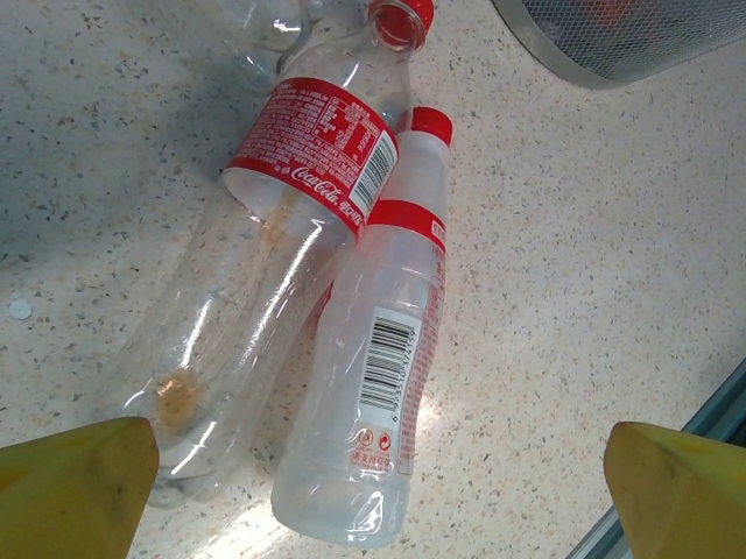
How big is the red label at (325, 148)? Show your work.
Physical size: about 5.6 cm
Opposite edges: (260, 114), (385, 180)
Size in pixels = sqrt((385 - 260)^2 + (180 - 114)^2) = 141 px
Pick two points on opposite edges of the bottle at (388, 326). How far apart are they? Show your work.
Physical size: about 5.1 cm
Opposite edges: (322, 313), (436, 336)
Size in pixels = sqrt((436 - 322)^2 + (336 - 313)^2) = 116 px
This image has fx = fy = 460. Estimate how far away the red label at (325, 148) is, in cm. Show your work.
Depth = focal length * physical size / size in pixels = 460 * 5.6 / 141 = 18.3 cm
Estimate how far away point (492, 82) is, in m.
0.290
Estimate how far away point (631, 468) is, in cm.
8.4
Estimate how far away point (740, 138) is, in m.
0.427
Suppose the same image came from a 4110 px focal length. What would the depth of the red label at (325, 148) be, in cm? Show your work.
Depth = focal length * physical size / size in pixels = 4110 * 5.6 / 141 = 163.2 cm
